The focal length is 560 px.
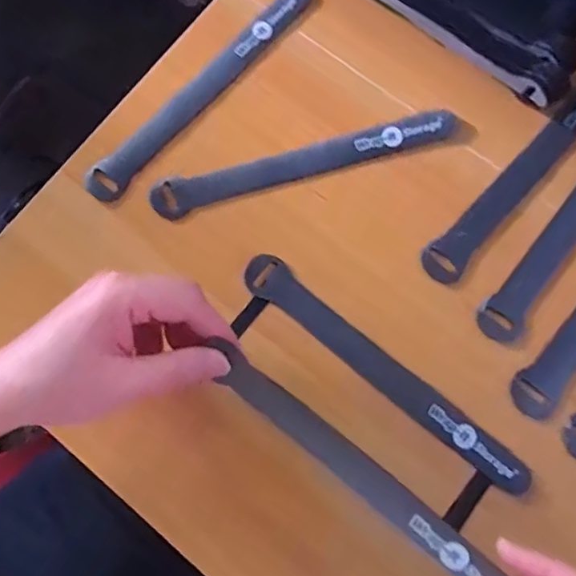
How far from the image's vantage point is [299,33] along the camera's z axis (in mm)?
378

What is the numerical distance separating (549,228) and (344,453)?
0.637ft

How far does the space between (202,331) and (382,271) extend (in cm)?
12.5

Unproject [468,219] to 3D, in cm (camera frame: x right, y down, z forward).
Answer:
(11.3, -4.3, 35.3)

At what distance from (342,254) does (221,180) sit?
9.1cm

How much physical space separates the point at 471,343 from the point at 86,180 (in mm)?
260

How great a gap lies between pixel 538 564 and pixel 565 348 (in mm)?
130

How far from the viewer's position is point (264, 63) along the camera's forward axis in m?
0.374

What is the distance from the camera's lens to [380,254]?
1.142ft

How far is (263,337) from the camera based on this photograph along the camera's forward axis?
343mm

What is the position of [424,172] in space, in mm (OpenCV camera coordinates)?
(87, -74, 355)

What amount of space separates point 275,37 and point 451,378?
25.2 centimetres

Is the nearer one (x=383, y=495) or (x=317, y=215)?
(x=383, y=495)

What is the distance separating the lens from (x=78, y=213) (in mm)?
351

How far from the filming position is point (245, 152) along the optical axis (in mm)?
378

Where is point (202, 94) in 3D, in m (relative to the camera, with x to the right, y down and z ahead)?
(-0.057, -0.130, 0.365)

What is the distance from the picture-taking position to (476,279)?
347 mm

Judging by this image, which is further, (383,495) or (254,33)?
(254,33)

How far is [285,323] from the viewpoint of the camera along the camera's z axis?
34.6 cm

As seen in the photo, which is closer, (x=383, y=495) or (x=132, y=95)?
(x=383, y=495)

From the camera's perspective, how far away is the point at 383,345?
1.117ft
